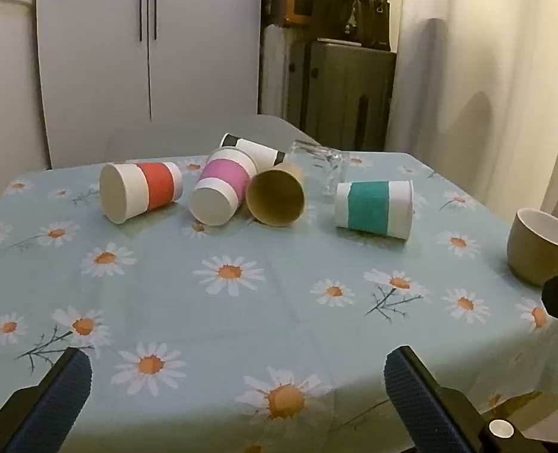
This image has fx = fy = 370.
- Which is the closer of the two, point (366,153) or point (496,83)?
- point (366,153)
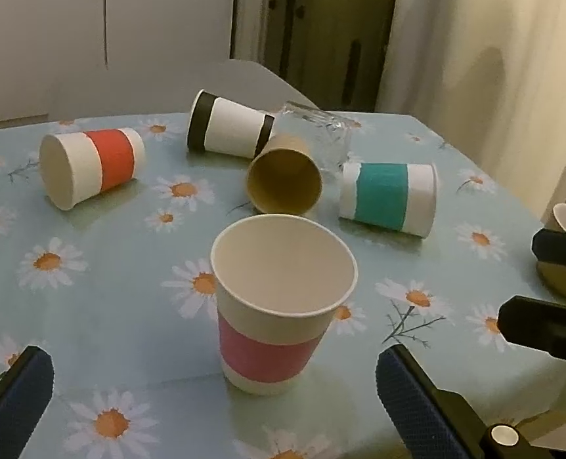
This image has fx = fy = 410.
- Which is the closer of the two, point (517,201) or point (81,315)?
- point (81,315)
